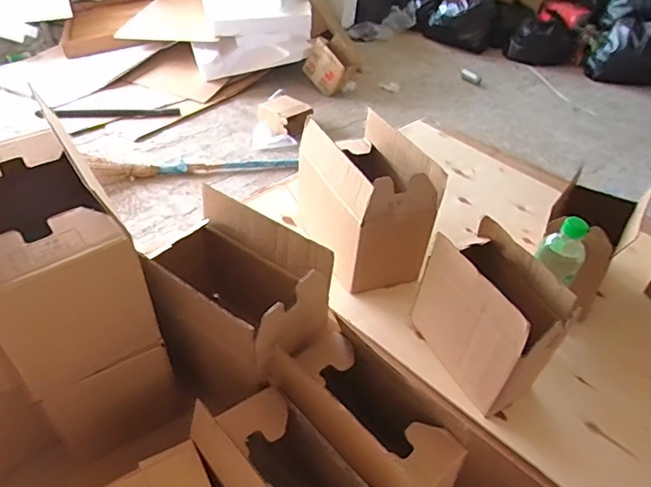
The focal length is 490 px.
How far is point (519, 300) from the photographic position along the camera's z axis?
2.439ft

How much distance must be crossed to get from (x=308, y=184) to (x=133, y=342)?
0.455 meters

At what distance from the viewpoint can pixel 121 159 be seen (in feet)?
8.726

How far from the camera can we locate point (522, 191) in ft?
3.835

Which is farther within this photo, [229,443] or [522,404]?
[522,404]

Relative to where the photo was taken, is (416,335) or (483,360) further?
(416,335)

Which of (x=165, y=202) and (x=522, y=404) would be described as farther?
(x=165, y=202)

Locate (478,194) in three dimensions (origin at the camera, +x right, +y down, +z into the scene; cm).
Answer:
(35.7, -11.4, 115.1)

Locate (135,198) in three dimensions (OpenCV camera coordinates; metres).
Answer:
(-0.907, -0.218, 2.345)

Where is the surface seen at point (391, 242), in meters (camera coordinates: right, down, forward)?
(0.112, -0.001, 0.835)

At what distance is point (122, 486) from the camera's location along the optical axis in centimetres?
45.1

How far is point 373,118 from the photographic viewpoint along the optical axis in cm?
87.0

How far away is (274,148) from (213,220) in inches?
88.19

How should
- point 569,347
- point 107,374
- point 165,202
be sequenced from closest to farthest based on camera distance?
point 107,374
point 569,347
point 165,202

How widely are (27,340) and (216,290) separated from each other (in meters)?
0.360

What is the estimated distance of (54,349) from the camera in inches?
19.14

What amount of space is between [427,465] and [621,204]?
0.677 m

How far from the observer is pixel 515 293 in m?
0.743

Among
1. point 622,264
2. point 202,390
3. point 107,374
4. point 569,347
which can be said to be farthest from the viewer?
point 622,264

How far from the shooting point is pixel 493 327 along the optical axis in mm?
630

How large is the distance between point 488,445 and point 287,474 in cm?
28.9

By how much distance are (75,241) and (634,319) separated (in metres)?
0.898

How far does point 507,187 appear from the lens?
117.6 cm
